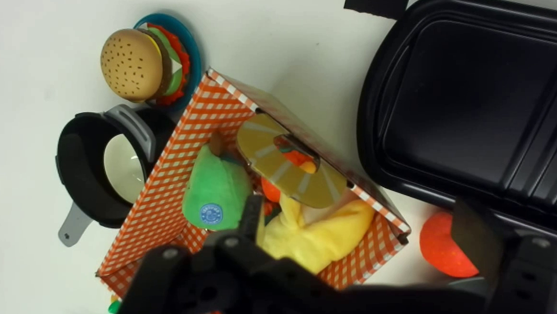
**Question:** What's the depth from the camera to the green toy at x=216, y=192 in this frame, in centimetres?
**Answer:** The depth is 29.5 cm.

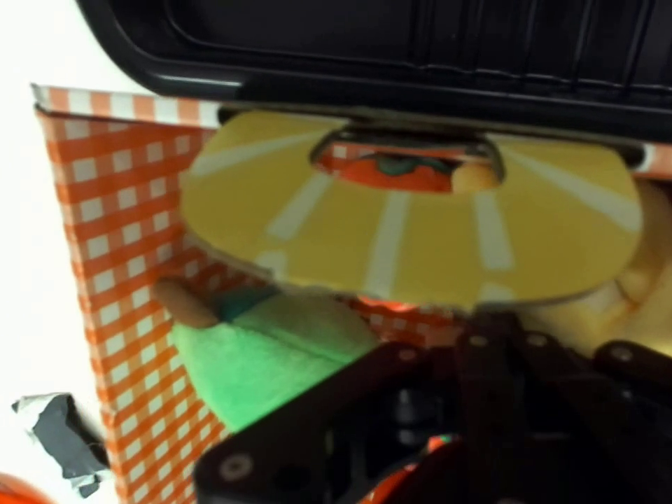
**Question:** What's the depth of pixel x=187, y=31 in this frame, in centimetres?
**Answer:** The depth is 21.0 cm.

